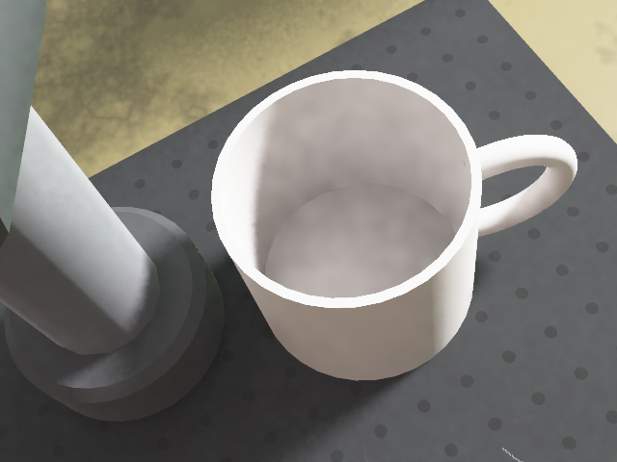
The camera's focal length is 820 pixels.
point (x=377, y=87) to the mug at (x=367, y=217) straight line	7 cm
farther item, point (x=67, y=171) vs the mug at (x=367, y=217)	the mug at (x=367, y=217)
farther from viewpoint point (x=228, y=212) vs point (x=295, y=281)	point (x=295, y=281)
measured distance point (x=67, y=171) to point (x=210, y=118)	15 cm
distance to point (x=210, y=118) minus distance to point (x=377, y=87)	9 cm
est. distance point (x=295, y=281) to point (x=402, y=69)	11 cm
